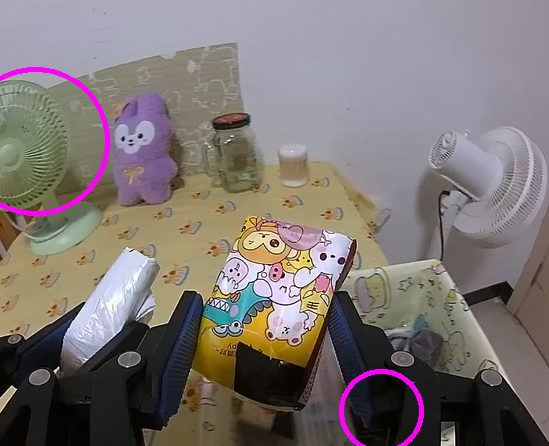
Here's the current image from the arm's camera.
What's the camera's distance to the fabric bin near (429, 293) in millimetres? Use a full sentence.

Looking through the camera, the fabric bin near (429, 293) is about 248 mm away.

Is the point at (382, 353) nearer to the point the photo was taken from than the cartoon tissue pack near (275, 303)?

Yes

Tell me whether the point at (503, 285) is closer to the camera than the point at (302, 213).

No

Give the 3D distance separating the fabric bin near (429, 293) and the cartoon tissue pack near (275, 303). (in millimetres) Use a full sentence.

The cartoon tissue pack near (275, 303) lies at a distance from the fabric bin near (429, 293) of about 195 mm.

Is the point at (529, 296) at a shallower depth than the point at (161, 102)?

No

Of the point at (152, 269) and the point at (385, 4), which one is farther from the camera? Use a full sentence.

Between the point at (385, 4) and the point at (152, 269), the object deeper in the scene is the point at (385, 4).

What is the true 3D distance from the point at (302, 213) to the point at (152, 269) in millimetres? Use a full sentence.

A straight line from the point at (302, 213) to the point at (152, 269) would be 396 mm long.

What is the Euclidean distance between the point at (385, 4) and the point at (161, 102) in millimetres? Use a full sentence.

The point at (385, 4) and the point at (161, 102) sit about 523 mm from each other.

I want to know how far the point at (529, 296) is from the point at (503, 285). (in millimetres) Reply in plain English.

Straight-line distance, the point at (529, 296) to the point at (503, 285): 161 mm.

